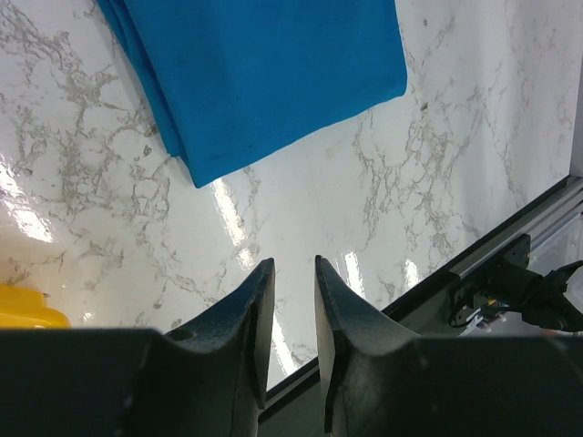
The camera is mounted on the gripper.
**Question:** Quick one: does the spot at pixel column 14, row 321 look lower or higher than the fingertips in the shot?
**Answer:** lower

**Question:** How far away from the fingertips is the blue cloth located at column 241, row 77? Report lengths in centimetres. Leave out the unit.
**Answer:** 16.7

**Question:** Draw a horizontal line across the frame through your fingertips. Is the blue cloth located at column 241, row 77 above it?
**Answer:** yes

